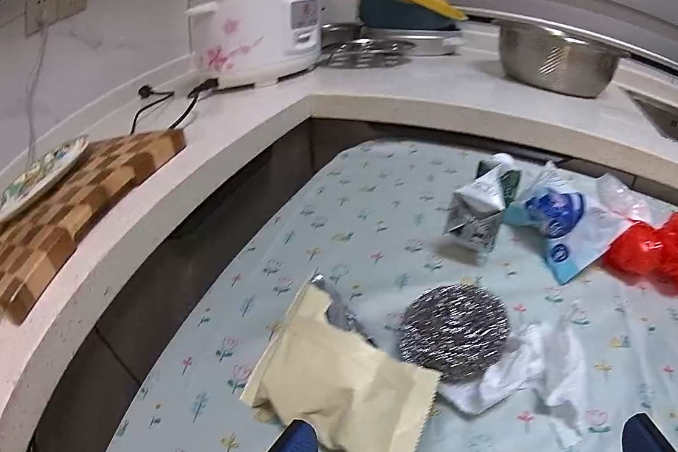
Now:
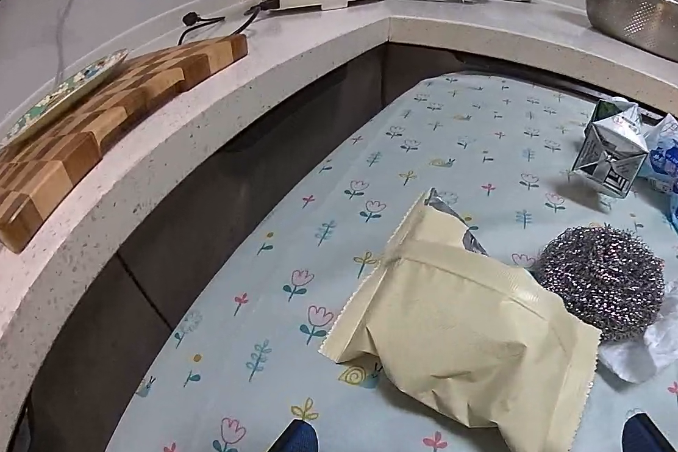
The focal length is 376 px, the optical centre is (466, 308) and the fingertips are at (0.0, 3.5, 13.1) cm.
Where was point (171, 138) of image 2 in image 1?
[127, 234]
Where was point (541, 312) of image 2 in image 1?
[367, 364]
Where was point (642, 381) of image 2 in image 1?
[483, 412]
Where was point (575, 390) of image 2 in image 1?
[412, 421]
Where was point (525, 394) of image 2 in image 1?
[358, 424]
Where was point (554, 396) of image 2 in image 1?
[391, 426]
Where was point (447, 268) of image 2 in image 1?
[309, 337]
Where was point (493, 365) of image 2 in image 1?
[337, 405]
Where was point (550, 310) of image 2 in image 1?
[376, 363]
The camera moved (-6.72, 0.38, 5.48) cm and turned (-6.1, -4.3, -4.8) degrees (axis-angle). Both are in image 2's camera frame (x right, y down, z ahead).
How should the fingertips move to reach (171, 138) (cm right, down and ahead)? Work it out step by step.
In image 1: (127, 234)
Lens distortion: too large to triangulate
Depth by eye ≈ 17.3 cm
Right of the camera ≈ -19.7 cm
Down from the camera ≈ -11.3 cm
From the fingertips = (right, down, depth) - fingertips = (-19.7, -11.3, 17.3) - (0.0, 3.5, 13.1) = (-19.7, -14.8, 4.2) cm
If I closed now, would that point be between the fingertips? no
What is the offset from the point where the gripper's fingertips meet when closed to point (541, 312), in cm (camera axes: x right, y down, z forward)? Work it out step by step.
In image 1: (367, 364)
Lens distortion: small
With the camera's turn undone = (367, 364) rotated by (6.1, 4.3, 4.8) degrees = (395, 316)
Disparity in x = 395 - 541 = -146 px
Pixels from centre = 395 - 466 = -71 px
Depth = (focal length * move right - pixels from centre * move ahead) / disparity = (376 * (-6.72) - (-71) * 5.48) / (-146) = (-2526.72 - (-389.08)) / (-146) = -2137.64 / (-146) = 14.6 cm
Right of the camera = (x - centre x) * depth / focal length = (541 - 466) * 14.6 / 376 = 2.9 cm
Down from the camera = (y - centre y) * depth / focal length = (312 - 308) * 14.6 / 376 = 0.2 cm
From the fingertips = (right, down, depth) - fingertips = (2.9, 0.2, 14.6) - (0.0, 3.5, 13.1) = (2.9, -3.3, 1.5) cm
If I closed now, would that point be between the fingertips? no
